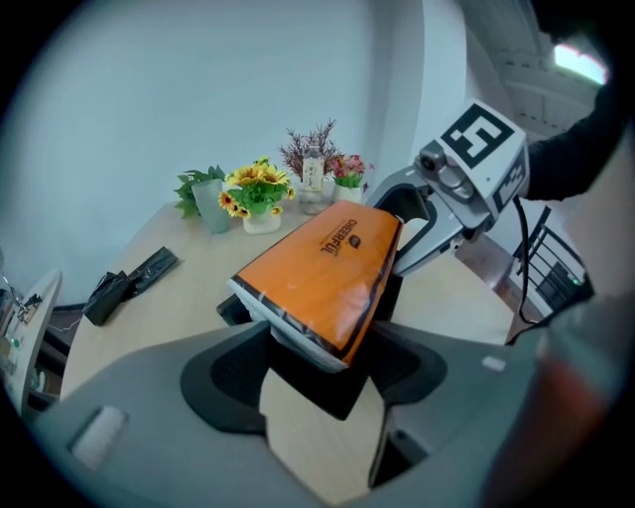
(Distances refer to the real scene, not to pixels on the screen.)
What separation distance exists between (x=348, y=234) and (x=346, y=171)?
420mm

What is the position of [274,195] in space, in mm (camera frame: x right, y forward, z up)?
(-102, 337, 132)

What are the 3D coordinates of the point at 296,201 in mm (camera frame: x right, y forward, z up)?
(-83, 574, 196)

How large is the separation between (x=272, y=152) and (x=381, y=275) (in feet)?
2.817

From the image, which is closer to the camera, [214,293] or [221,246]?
[214,293]

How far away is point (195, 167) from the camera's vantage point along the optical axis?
589 millimetres

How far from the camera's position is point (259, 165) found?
0.339m

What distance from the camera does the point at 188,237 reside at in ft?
1.161

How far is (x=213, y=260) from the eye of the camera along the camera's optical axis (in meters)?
0.297

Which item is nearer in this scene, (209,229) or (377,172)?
(209,229)

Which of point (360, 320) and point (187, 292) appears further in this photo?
point (187, 292)

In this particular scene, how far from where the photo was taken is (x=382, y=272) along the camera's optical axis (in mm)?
102

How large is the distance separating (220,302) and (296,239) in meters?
0.208

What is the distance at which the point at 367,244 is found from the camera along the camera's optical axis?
0.385 feet

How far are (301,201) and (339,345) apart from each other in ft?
1.834

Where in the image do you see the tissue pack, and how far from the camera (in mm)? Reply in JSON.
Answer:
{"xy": [322, 274], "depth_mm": 93}

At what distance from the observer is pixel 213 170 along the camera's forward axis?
1.550ft

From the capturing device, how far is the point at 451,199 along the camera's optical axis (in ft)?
0.382

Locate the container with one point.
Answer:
[337, 388]
